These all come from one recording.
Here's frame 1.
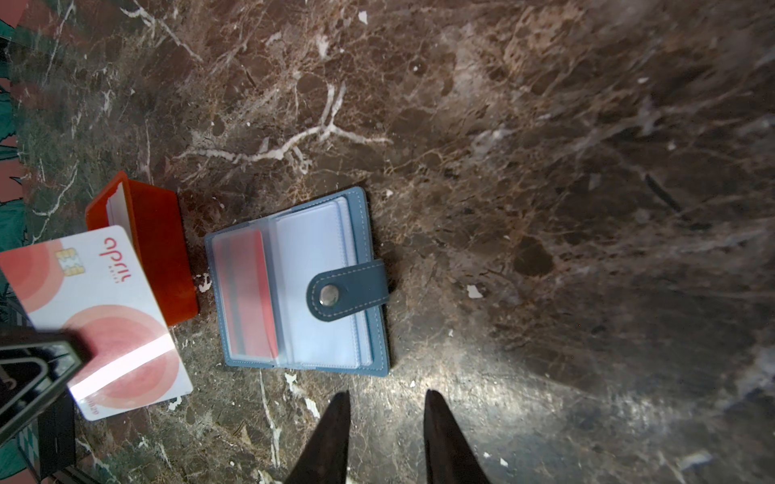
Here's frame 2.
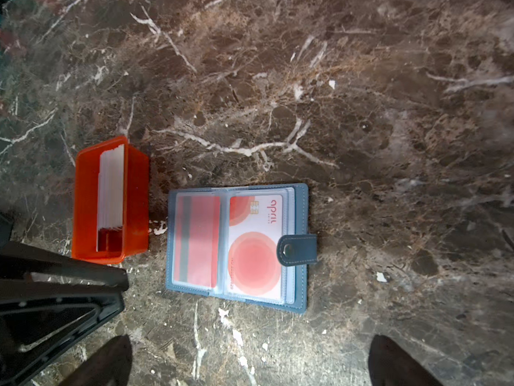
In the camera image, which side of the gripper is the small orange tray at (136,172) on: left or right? Left
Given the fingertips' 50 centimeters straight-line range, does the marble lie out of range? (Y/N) N
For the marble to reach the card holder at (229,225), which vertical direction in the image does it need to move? Down
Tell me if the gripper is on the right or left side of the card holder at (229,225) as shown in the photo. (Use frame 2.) Right
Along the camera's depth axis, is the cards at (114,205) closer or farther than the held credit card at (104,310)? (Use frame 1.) Farther
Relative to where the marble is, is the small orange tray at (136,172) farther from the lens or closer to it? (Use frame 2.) Farther
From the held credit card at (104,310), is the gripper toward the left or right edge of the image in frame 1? Right
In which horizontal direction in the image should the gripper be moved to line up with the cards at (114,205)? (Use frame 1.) Left
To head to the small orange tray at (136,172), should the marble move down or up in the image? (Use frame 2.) Down
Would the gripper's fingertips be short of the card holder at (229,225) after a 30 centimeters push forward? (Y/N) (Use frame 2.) N
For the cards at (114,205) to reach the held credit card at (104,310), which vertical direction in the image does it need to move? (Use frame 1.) Down
